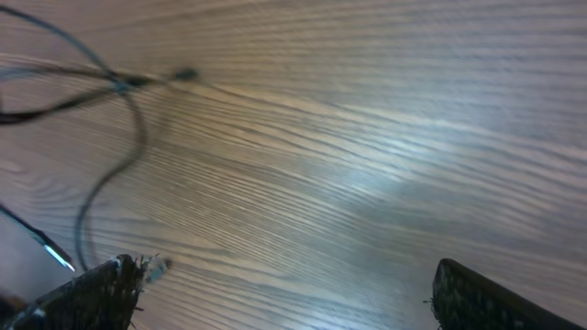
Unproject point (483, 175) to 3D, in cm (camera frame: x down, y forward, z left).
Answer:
(0.9, 22.0, -14.4)

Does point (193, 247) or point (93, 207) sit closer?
point (193, 247)

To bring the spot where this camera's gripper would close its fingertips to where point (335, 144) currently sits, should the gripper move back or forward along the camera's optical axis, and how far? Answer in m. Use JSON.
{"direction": "forward", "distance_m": 0.169}

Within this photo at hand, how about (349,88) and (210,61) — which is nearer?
(349,88)

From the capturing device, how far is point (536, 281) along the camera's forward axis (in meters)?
0.207

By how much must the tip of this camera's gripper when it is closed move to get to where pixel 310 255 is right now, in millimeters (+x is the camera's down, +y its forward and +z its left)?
(48, 174, -18)

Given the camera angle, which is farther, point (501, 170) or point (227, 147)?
point (227, 147)

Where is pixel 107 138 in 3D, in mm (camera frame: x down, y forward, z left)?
(-31, 371, 230)

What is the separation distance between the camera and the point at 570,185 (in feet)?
0.660

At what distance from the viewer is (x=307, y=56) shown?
0.276 meters

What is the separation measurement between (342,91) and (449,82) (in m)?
0.085

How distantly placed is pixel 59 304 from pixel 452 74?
26.2 cm

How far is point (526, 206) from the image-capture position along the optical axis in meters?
0.210

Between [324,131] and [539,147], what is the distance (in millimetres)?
159

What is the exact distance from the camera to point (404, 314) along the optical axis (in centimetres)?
23.8

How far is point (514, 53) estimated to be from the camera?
0.216 m

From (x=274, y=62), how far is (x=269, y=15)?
0.162 feet

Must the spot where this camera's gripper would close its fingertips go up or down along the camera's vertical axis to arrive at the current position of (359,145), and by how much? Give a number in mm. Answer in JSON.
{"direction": "up", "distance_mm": 51}

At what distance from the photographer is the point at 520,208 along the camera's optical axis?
0.211 metres

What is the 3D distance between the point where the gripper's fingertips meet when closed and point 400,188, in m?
0.173

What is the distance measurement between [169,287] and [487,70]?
1.202ft

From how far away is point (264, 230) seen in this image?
286mm

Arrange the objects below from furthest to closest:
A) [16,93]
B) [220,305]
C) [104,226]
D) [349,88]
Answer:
[16,93], [104,226], [220,305], [349,88]

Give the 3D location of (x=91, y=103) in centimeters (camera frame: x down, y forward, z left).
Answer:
(-7.9, 38.5, 26.1)

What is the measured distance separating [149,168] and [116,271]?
28.5 centimetres

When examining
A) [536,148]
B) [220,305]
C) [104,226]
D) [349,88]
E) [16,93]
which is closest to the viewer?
[536,148]

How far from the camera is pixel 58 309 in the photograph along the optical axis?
64 mm
